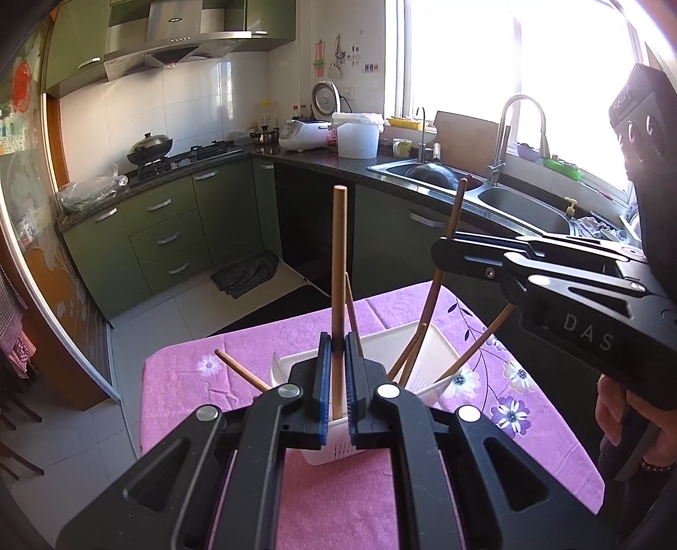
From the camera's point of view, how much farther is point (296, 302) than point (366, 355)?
around 128 centimeters

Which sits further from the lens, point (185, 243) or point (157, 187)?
point (185, 243)

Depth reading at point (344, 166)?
around 98 centimeters

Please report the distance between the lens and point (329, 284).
around 140 centimeters

